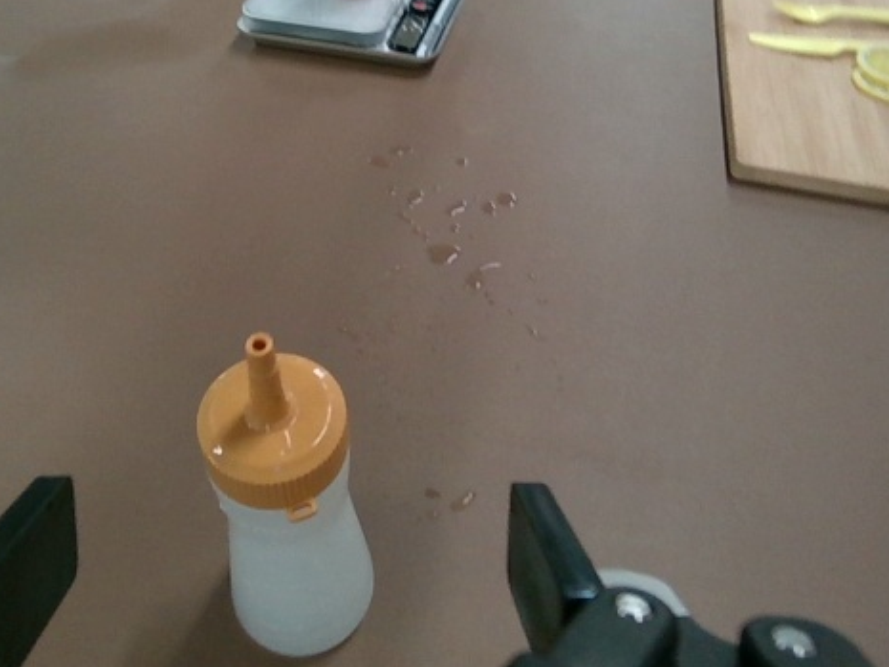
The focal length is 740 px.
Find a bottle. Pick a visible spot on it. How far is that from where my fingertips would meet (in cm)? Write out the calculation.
Where the fingertips would meet: at (298, 496), depth ≈ 16.4 cm
Bottle: at (285, 534), depth ≈ 27.1 cm
Forward = object depth - fingertip depth = 27.1 - 16.4 = 10.7 cm
Right of the fingertips ≈ -1.2 cm
Down from the fingertips ≈ 5.3 cm
Straight-line distance = √(forward² + right² + down²) = √(10.7² + (-1.2)² + 5.3²) = 12.0 cm
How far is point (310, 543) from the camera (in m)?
0.288
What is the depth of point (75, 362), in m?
0.468
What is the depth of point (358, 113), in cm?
65.2
